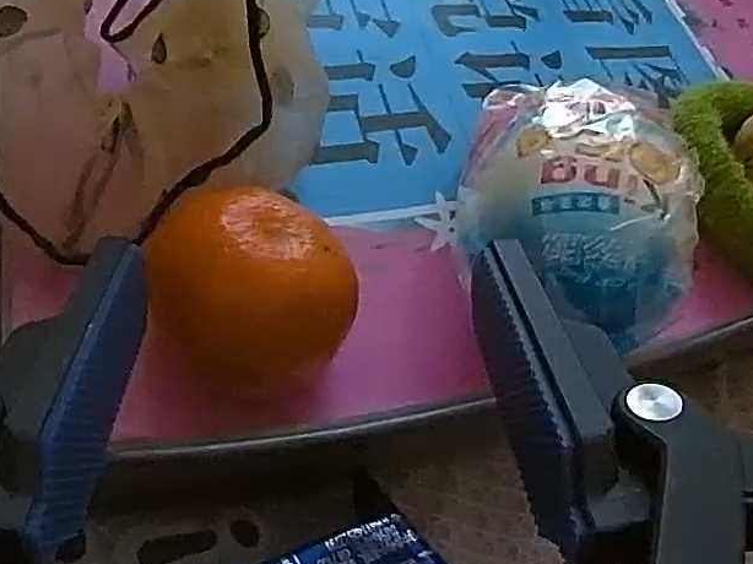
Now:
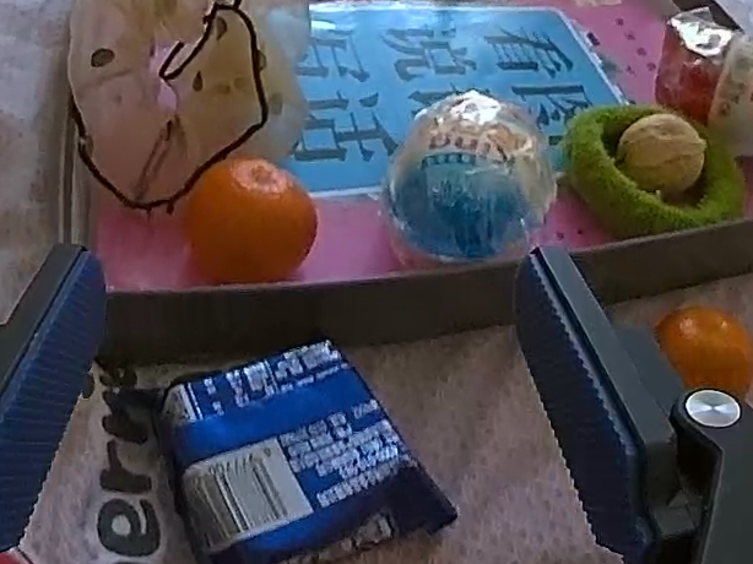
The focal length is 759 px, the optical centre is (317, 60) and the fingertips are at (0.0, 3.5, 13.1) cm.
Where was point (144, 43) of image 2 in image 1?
out of view
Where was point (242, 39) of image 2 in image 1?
out of view
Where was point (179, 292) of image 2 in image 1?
[149, 436]
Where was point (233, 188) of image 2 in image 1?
[228, 246]
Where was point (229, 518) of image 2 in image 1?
out of view
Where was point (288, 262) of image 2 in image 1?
[316, 361]
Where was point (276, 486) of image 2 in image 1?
out of view
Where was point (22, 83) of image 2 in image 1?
out of view
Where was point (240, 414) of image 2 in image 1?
out of view
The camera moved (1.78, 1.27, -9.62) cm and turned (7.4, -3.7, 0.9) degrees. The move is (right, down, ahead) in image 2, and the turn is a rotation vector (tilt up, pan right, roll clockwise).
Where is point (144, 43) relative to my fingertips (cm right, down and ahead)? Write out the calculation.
In image 1: out of view, so can't triangulate
Estimated depth ≈ 25.5 cm
Right of the camera = (x - centre x) · depth / focal length = (144 - 317) · 25.5 / 759 = -5.8 cm
Down from the camera = (y - centre y) · depth / focal length = (43 - 60) · 25.5 / 759 = -0.6 cm
Offset = (right, down, depth) - fingertips = (-5.8, -0.6, 25.5) - (0.0, 3.5, 13.1) = (-5.8, -4.1, 12.4) cm
Would closing now pinch that exact spot? no
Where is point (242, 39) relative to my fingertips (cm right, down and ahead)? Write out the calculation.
In image 1: out of view, so can't triangulate
Estimated depth ≈ 26.0 cm
Right of the camera = (x - centre x) · depth / focal length = (242 - 317) · 26.0 / 759 = -2.6 cm
Down from the camera = (y - centre y) · depth / focal length = (39 - 60) · 26.0 / 759 = -0.7 cm
Offset = (right, down, depth) - fingertips = (-2.6, -0.7, 26.0) - (0.0, 3.5, 13.1) = (-2.6, -4.2, 12.9) cm
Would closing now pinch that exact spot? no
